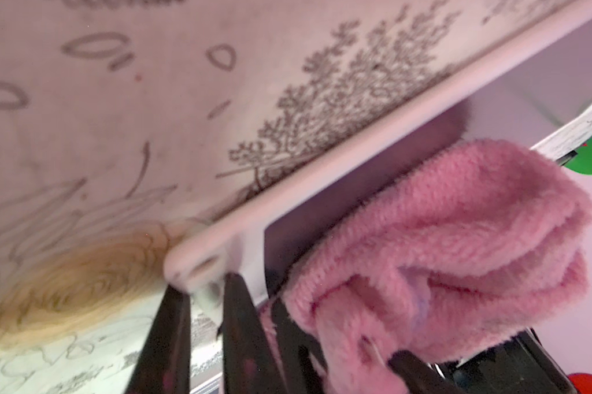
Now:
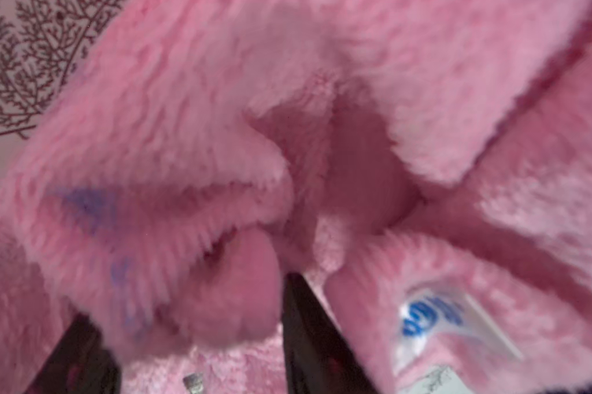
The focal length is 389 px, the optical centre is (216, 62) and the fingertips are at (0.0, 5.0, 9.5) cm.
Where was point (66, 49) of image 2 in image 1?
[351, 97]
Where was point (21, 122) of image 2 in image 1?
[266, 159]
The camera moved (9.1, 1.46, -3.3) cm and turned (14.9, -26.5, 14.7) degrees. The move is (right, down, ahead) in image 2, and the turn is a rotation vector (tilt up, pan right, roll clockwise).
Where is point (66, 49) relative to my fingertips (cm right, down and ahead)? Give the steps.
Same point in image 1: (351, 97)
Lens distortion: small
With the camera's turn undone = (351, 97) rotated by (-14.9, 26.5, -14.7) degrees = (655, 156)
Parallax in x = 655 - 66 = 589 px
Pixels from centre = 655 - 216 = 439 px
Depth = (focal length × move right - pixels from centre × move ahead) / parallax = (389 × 9.1 - 439 × (-3.3)) / 589 = (3539.9 - (-1448.7)) / 589 = 4988.6 / 589 = 8.5 cm
Right of the camera = (x - centre x) × depth / focal length = (66 - 216) × 8.5 / 389 = -3.3 cm
Down from the camera = (y - centre y) × depth / focal length = (49 - 62) × 8.5 / 389 = -0.3 cm
Offset = (right, down, depth) - fingertips = (-3.3, -0.3, 8.5) - (0.0, 5.0, 9.5) = (-3.3, -5.3, -1.0) cm
Would the fingertips close on that exact spot? no
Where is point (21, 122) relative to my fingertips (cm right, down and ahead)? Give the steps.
Same point in image 1: (266, 159)
Lens distortion: small
With the camera's turn undone = (266, 159) rotated by (-14.9, 26.5, -14.7) degrees = (547, 264)
Parallax in x = 547 - 21 = 526 px
Pixels from centre = 547 - 216 = 331 px
Depth = (focal length × move right - pixels from centre × move ahead) / parallax = (389 × 9.1 - 331 × (-3.3)) / 526 = (3539.9 - (-1092.3)) / 526 = 4632.2 / 526 = 8.8 cm
Right of the camera = (x - centre x) × depth / focal length = (21 - 216) × 8.8 / 389 = -4.4 cm
Down from the camera = (y - centre y) × depth / focal length = (122 - 62) × 8.8 / 389 = 1.4 cm
Offset = (right, down, depth) - fingertips = (-4.4, 1.4, 8.8) - (0.0, 5.0, 9.5) = (-4.4, -3.6, -0.7) cm
Would the fingertips close on that exact spot? no
